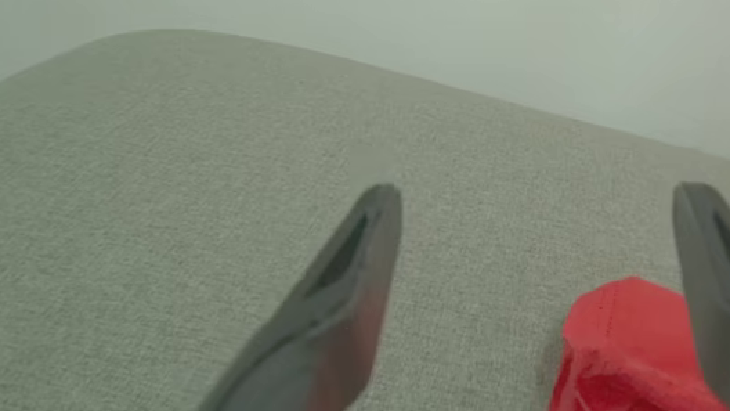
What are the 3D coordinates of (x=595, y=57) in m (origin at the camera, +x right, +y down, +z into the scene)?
(0.219, -0.143, 0.612)

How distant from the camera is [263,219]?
0.33 meters

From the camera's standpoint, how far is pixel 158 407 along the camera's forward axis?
247mm

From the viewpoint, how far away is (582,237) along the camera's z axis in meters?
0.34

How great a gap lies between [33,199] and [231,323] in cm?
12.3

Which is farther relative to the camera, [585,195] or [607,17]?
[607,17]

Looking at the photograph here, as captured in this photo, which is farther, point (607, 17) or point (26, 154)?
point (607, 17)

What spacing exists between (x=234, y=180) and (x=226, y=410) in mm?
288

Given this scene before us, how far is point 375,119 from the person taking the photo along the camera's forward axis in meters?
0.43

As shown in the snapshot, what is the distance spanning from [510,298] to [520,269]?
2.1cm

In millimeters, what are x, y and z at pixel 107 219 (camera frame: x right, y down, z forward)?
(-109, 6, 327)

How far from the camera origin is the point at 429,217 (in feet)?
1.12

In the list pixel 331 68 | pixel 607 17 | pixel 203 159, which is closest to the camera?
pixel 203 159

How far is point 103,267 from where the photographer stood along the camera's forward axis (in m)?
0.30

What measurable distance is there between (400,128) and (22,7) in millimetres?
499

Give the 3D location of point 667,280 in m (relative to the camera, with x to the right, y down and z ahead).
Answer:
(0.149, 0.038, 0.311)

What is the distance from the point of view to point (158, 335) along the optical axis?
0.27 metres

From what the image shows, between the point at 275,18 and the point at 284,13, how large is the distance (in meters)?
0.01

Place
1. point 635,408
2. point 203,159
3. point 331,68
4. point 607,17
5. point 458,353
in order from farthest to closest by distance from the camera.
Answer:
point 607,17
point 331,68
point 203,159
point 458,353
point 635,408

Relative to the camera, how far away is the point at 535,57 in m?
0.63

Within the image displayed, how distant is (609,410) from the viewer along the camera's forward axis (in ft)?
0.76

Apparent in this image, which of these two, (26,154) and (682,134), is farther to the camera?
(682,134)
